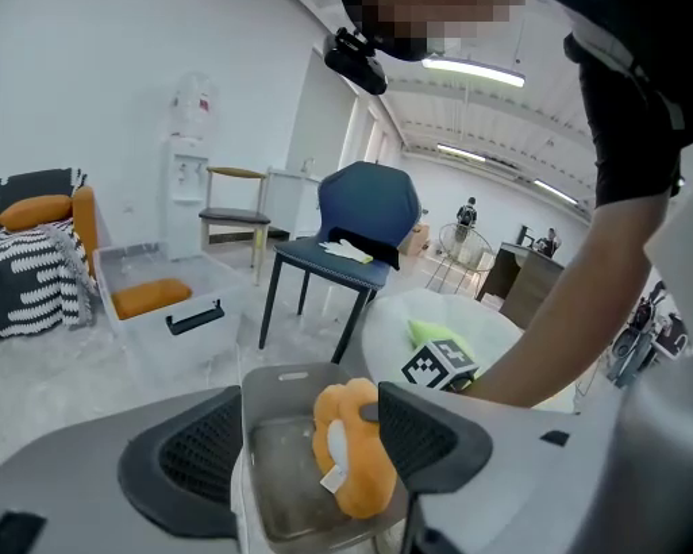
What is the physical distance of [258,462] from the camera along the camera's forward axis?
1.202 ft

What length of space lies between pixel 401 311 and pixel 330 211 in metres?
0.533

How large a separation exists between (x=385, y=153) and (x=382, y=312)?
16.657ft

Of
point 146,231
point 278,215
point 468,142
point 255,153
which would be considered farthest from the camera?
point 468,142

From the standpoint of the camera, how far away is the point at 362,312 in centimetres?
78.4

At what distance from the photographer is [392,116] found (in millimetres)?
3855

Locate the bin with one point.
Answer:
[276, 483]

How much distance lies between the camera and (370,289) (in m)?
0.580

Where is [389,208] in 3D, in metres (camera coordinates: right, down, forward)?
(0.184, -0.284, 0.842)

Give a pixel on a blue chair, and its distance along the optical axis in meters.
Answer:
[366,197], 0.862 meters

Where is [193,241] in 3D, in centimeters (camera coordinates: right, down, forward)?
(-110.6, -28.0, 123.3)

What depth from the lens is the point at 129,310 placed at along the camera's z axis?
49.9cm

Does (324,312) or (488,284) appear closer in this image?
(324,312)

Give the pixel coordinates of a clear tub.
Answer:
(146, 297)

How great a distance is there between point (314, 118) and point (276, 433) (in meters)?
3.025

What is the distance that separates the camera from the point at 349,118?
294.3 centimetres

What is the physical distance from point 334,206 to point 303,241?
0.259m

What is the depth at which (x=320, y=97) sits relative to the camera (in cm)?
214.5

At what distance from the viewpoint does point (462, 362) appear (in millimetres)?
249

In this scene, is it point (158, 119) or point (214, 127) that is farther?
point (214, 127)
